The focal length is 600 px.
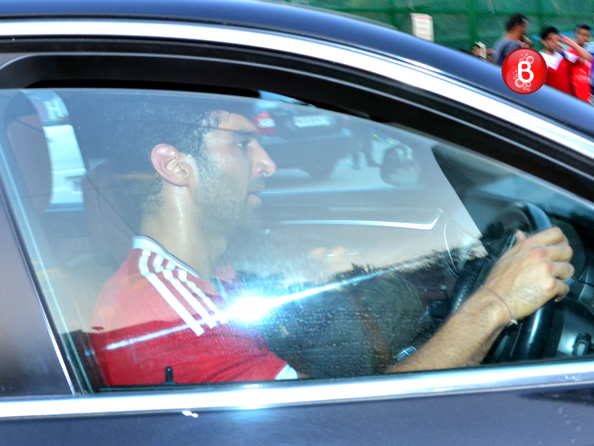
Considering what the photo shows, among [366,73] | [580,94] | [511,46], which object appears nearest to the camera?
[366,73]

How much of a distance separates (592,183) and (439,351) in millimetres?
415

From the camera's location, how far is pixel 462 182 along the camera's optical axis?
1.22 m

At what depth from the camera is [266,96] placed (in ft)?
3.75

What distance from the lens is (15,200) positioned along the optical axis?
111 cm

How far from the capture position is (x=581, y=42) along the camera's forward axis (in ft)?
26.4

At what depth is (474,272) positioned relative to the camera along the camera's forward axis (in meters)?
1.28

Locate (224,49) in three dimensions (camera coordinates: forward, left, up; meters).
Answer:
(1.09, 0.13, 0.31)

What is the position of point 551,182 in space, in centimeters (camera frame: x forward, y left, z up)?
(111, -47, 7)

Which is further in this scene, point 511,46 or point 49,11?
point 511,46

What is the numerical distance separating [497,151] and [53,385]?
88 centimetres

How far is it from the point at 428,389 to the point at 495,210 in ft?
1.40

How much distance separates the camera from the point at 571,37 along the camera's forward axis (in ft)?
28.5

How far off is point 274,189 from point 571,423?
68 centimetres

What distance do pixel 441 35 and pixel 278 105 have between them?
10641mm

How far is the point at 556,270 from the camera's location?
122 cm

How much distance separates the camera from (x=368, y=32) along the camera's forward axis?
44.8 inches

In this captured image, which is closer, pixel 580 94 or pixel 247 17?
pixel 247 17

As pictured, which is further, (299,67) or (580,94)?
(580,94)

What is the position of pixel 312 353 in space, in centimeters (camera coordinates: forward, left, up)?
(112, -3, -24)

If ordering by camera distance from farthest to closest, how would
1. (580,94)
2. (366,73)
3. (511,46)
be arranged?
(580,94), (511,46), (366,73)

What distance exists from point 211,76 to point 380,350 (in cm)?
60

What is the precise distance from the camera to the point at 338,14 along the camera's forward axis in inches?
48.3
